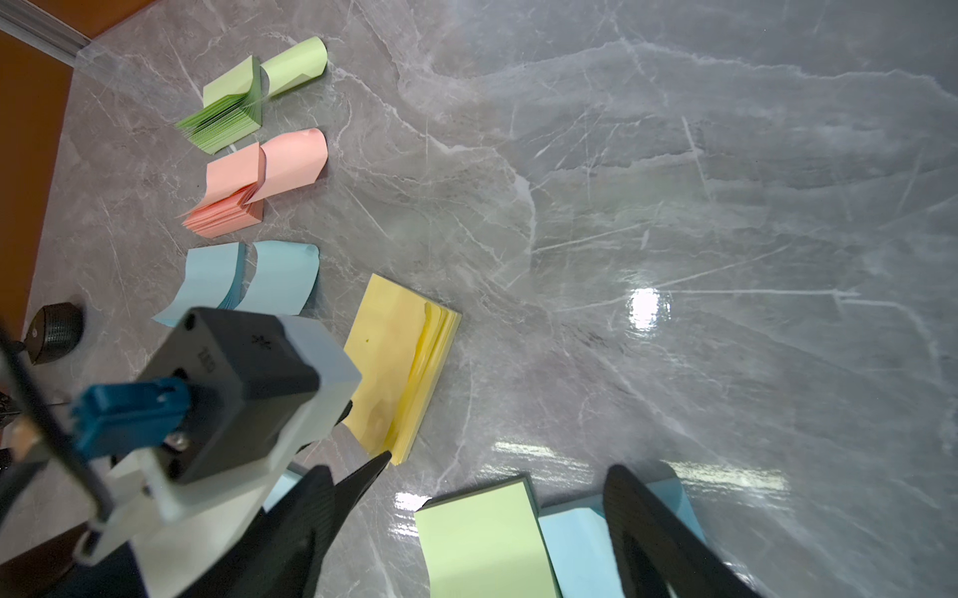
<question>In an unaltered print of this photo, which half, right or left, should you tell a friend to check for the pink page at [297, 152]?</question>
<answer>left</answer>
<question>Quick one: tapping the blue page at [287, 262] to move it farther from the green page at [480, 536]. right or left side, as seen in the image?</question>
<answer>right</answer>
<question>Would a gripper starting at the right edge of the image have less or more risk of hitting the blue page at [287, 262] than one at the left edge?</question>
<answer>less</answer>
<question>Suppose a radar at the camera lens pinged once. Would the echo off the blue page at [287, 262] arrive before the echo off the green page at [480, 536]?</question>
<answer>no</answer>
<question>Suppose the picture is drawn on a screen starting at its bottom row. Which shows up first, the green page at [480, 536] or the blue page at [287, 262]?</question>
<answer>the green page</answer>
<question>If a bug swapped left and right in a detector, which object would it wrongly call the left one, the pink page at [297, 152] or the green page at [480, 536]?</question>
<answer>the green page</answer>
